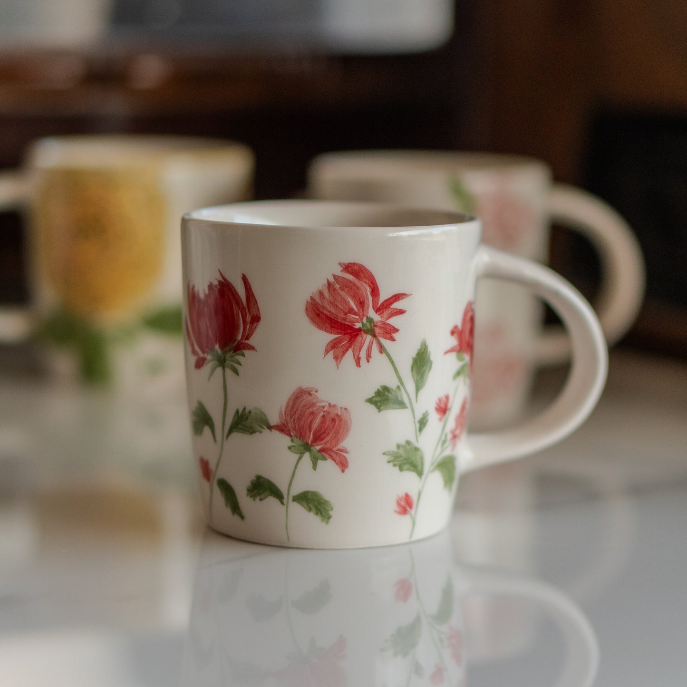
What's the actual width across the mug handle at (x=575, y=381)?
1. 0.024 m
2. 0.042 m
Answer:
2. 0.042 m
What's the actual width across the white ceramic mug at (x=350, y=369)?
1. 0.094 m
2. 0.022 m
3. 0.046 m
Answer:
1. 0.094 m
I need the length of the mug rim at (x=330, y=206).
1. 0.087 m
2. 0.156 m
3. 0.277 m
Answer:
1. 0.087 m
Straight-line distance, the mug rim at (x=330, y=206) to the white ceramic mug at (x=350, y=369)?
1. 0.073 m
2. 0.047 m
3. 0.113 m
4. 0.030 m
Answer:
1. 0.073 m
If I'm looking through this camera, how far away is the mug handle at (x=575, y=381)?
1. 1.017 m
2. 1.525 m
3. 0.453 m
4. 0.679 m
Answer:
3. 0.453 m
